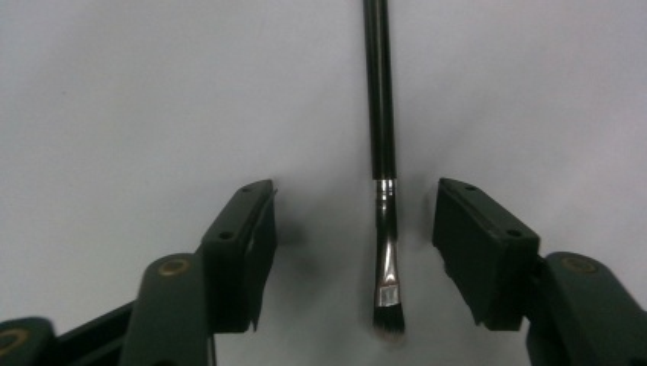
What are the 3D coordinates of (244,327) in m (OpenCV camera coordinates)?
(-0.017, 0.030, 0.069)

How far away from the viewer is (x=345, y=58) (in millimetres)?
106

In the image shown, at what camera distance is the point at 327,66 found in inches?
4.19

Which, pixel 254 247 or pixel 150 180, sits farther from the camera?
pixel 150 180

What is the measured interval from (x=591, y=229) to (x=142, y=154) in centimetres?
15.2

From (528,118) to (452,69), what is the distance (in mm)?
30

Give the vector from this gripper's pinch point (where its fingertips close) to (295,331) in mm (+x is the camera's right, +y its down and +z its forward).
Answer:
(-19, 44, 0)

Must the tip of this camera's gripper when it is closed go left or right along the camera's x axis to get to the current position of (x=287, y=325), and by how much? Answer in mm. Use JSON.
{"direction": "left", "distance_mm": 22}

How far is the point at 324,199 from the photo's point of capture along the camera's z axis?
110mm

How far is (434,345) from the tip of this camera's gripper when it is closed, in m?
0.06

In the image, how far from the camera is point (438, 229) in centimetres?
9.1

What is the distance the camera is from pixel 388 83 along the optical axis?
10.4 centimetres

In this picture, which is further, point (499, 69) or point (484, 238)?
point (499, 69)

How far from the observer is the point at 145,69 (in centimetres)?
10.6

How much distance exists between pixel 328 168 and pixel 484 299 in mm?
59

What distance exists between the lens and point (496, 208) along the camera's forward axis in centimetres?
7.6

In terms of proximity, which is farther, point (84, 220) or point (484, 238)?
point (84, 220)

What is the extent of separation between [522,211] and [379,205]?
49 millimetres

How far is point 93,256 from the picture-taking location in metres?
0.11

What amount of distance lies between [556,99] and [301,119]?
0.08 metres

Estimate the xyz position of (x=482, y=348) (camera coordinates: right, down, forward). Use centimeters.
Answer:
(5.5, 5.7, 11.4)

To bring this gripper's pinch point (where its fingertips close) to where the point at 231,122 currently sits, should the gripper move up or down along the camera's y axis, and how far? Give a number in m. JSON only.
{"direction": "up", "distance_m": 0.027}

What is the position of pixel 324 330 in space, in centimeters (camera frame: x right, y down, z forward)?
(0.0, 5.0, 11.3)

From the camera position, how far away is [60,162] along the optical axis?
10.8cm

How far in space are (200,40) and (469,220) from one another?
0.10 meters
